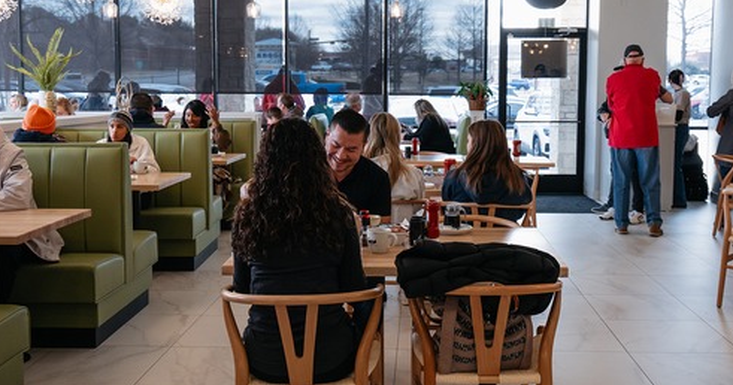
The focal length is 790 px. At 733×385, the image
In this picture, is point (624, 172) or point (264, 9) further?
point (264, 9)

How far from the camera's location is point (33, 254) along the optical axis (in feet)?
14.2

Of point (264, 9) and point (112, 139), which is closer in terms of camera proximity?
point (112, 139)

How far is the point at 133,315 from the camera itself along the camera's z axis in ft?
16.4

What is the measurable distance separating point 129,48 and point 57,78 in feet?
12.5

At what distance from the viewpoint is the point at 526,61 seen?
1044cm

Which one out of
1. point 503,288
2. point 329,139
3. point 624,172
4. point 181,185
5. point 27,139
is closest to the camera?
point 503,288

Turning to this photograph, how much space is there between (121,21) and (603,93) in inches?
252

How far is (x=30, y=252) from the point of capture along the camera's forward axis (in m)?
4.34

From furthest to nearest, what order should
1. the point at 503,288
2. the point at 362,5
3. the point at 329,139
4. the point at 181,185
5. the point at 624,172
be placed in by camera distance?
the point at 362,5
the point at 624,172
the point at 181,185
the point at 329,139
the point at 503,288

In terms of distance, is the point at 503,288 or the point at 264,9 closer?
the point at 503,288

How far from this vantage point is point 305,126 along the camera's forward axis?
108 inches

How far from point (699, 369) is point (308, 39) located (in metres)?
7.72

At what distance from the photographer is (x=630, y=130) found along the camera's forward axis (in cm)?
764

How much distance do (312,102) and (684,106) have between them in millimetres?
4786

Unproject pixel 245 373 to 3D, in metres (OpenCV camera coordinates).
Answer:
(-0.39, 0.59, 2.61)

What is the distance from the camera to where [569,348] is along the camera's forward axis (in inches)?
170

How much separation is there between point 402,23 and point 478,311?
8.46 meters

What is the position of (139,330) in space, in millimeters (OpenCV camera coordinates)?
(-1332, 810, 4740)

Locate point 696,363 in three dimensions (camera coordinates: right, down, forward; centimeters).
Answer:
(172, 89, 407)

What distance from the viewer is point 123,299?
15.5ft

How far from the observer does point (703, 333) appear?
456 centimetres

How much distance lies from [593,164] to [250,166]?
14.5 feet
